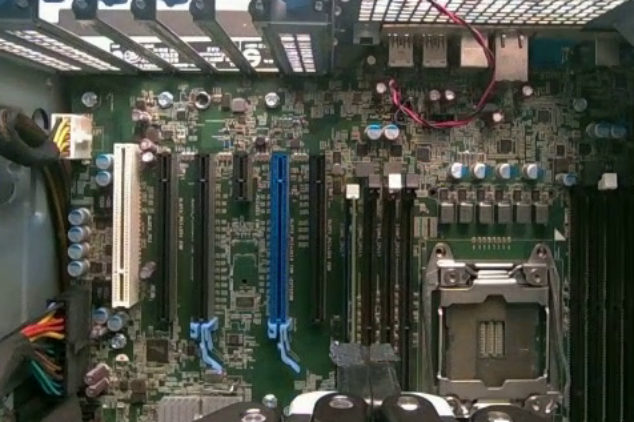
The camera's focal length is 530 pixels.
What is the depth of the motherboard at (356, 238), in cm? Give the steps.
True span: about 27.4 cm
Edge pixels: (80, 259), (573, 222)
Span in the image = sqrt((573 - 80)^2 + (259 - 222)^2) = 494 px
Distance from the camera = focal length * true span / span in the image = 530 * 27.4 / 494 = 29.4 cm
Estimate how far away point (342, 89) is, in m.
0.292
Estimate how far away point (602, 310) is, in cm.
29.0
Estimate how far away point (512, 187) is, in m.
0.292
